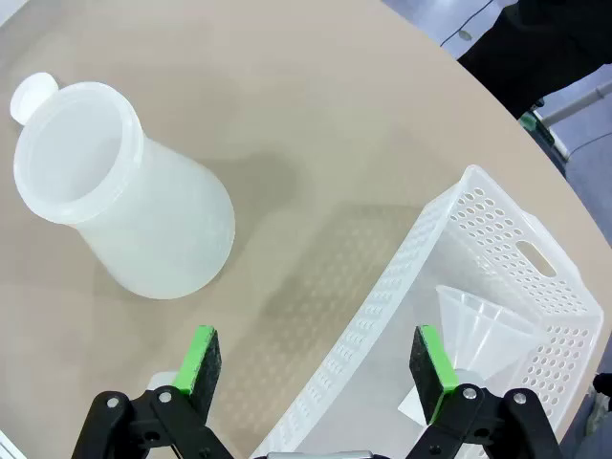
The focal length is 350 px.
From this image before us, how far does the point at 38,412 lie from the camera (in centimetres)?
20.8

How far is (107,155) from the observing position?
0.094 metres

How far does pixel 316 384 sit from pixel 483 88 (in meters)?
0.346

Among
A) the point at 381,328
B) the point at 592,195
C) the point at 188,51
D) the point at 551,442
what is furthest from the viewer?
the point at 592,195

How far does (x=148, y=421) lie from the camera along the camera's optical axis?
0.273 ft

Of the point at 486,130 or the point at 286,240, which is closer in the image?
the point at 286,240

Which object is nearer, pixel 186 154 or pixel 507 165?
pixel 186 154

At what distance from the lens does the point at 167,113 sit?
0.865ft

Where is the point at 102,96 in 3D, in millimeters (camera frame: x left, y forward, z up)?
(66, 91, 45)

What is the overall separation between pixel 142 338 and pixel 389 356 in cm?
20.0

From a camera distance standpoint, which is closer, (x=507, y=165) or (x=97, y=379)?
(x=97, y=379)

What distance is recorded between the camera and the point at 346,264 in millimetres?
276

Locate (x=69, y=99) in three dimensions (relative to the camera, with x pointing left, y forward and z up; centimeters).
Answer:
(7.9, 8.8, 4.4)

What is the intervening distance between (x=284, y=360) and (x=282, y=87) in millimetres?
228

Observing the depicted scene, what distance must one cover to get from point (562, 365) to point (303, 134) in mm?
328

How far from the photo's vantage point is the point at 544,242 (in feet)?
0.757

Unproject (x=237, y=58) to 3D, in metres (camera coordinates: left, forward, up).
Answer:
(0.064, 0.281, 0.159)

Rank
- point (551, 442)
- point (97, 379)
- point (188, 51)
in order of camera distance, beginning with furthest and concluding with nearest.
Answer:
point (188, 51) > point (97, 379) > point (551, 442)

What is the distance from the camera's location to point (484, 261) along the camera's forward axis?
300 mm

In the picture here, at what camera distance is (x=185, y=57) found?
272 millimetres

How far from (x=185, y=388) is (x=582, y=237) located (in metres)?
0.452

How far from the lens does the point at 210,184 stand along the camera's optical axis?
226 millimetres

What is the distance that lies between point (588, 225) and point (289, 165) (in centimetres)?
38.4
